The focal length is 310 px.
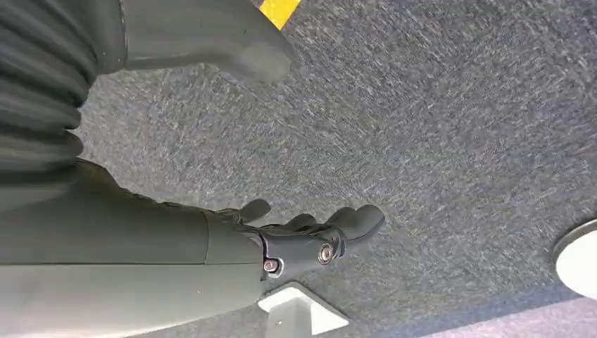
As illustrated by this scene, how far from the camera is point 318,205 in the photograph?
2.970ft

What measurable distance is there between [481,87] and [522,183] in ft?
0.902

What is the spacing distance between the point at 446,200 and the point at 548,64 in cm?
36.7

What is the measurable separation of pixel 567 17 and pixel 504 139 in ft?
0.799

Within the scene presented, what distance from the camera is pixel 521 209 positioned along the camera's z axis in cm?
76.0

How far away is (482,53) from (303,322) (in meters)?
1.032

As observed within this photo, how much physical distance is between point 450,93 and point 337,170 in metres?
0.324

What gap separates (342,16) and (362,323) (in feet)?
3.681

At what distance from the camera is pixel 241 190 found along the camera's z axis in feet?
3.078

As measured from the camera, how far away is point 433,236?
87.3 centimetres

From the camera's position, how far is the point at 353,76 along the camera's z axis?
662 mm

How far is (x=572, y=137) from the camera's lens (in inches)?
24.93

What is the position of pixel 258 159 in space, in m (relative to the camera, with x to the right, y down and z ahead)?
(-0.115, -0.033, 0.855)

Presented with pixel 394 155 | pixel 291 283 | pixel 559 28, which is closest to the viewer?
pixel 559 28

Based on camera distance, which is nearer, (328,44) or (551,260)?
(328,44)

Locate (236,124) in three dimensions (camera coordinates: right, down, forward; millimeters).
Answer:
(-166, -122, 806)

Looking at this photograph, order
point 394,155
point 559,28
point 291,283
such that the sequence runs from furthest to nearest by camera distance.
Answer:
1. point 291,283
2. point 394,155
3. point 559,28

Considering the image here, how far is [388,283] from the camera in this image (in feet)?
3.407

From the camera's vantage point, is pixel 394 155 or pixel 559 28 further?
pixel 394 155

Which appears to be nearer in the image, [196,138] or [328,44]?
[328,44]

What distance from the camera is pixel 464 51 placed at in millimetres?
585

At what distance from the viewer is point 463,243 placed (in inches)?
34.02

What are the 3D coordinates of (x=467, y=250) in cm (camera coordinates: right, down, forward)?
(48.9, 23.0, 87.7)
